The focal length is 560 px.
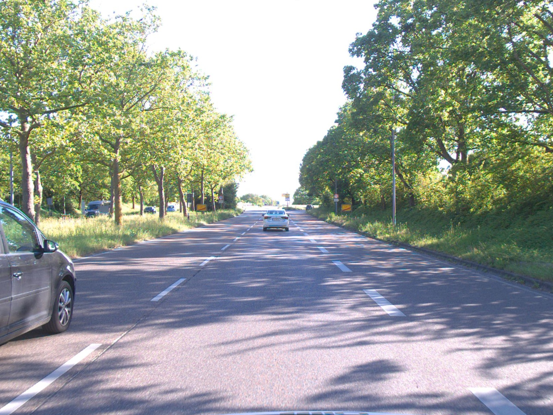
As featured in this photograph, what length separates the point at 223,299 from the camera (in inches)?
392

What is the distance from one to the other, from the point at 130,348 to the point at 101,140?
29519 millimetres

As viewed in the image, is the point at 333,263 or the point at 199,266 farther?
the point at 333,263

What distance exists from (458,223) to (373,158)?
15.8 m

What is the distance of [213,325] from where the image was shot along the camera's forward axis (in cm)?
780

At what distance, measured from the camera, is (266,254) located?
20.4 meters

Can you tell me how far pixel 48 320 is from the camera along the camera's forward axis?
21.3 ft

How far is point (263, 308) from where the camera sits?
29.7 ft

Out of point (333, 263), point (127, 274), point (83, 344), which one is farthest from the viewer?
point (333, 263)

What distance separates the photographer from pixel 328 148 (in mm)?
62169

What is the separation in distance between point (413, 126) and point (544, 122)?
556 cm

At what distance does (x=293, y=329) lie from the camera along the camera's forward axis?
7519 mm

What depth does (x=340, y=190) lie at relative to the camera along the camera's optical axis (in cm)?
7183

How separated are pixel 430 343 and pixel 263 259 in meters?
11.7

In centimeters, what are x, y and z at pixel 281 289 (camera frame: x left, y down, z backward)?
(-10, 157, -1120)

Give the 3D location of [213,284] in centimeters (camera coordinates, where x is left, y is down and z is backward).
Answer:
(133, 155, -1193)

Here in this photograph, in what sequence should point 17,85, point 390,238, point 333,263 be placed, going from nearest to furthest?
point 333,263 → point 17,85 → point 390,238

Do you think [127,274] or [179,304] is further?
[127,274]

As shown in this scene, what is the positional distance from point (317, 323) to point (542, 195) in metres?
16.7

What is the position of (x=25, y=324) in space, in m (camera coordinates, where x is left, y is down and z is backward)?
(2.59, 1.16, -5.88)

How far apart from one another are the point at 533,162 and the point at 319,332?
57.1ft

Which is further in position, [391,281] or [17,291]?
[391,281]

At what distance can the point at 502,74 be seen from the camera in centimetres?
2036
